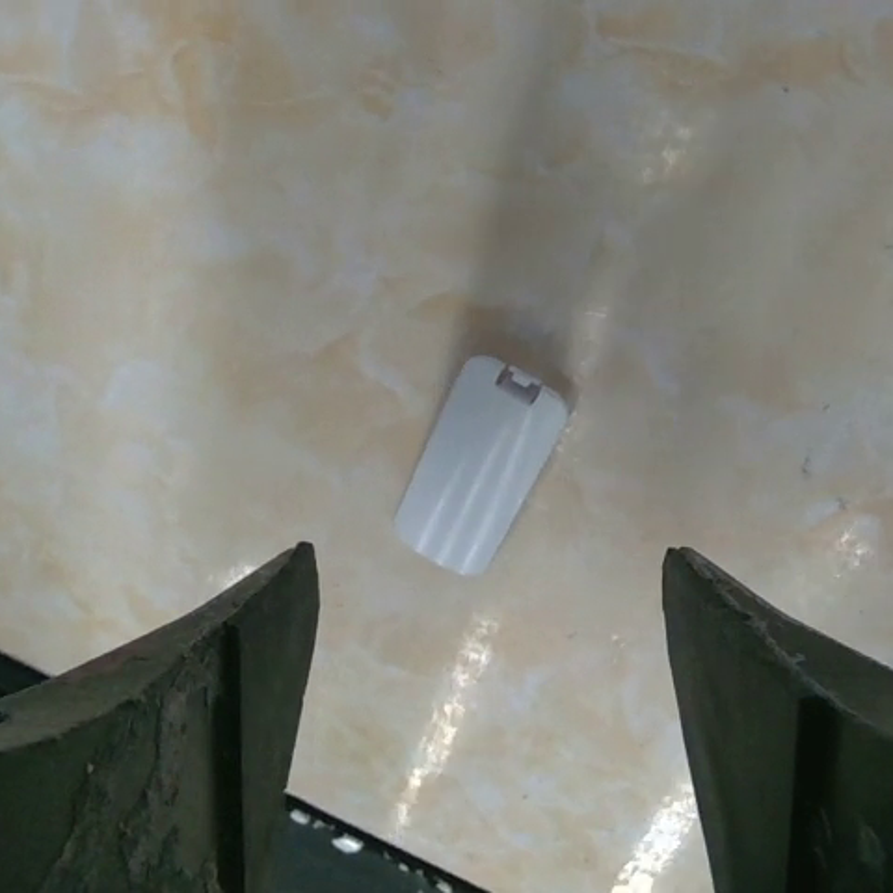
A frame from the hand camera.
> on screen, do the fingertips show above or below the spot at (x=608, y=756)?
Above.
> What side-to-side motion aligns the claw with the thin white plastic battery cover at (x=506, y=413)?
Right 0.003 meters.
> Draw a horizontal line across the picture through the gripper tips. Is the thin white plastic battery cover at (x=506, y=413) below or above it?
Above.
